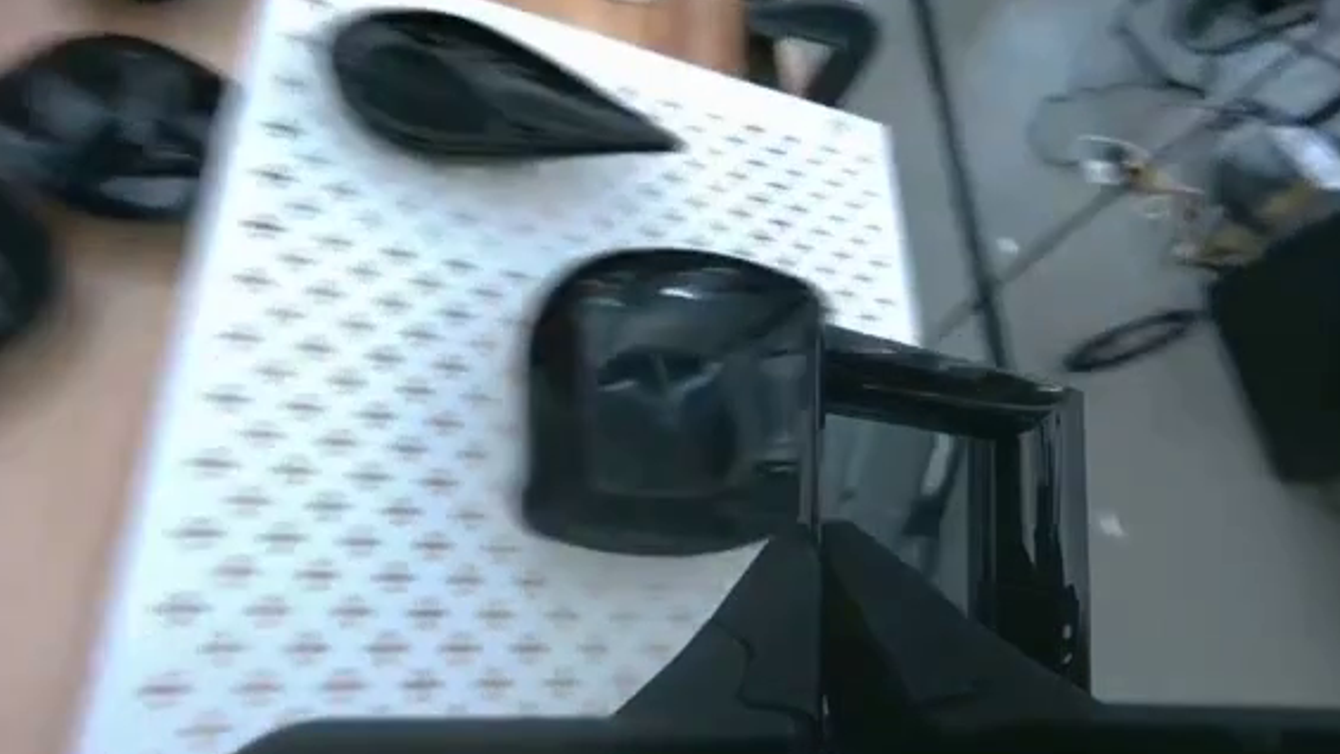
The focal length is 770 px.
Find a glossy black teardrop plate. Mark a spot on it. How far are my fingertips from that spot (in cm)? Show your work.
Where the fingertips would meet: pixel (817, 557), depth ≈ 10.9 cm
Glossy black teardrop plate: pixel (672, 344), depth ≈ 19.8 cm
Ahead = object depth - fingertip depth = 19.8 - 10.9 = 8.9 cm
Right of the fingertips ≈ -2.8 cm
Down from the fingertips ≈ -3.9 cm
Total distance = √(ahead² + right² + down²) = √(8.9² + (-2.8)² + (-3.9)²) = 10.1 cm
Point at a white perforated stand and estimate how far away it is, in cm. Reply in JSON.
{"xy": [340, 586], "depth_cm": 17.2}
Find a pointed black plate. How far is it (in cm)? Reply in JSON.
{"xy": [451, 88], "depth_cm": 21.7}
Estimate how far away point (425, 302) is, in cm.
20.4
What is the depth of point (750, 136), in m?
0.279
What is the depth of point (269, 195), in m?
0.197
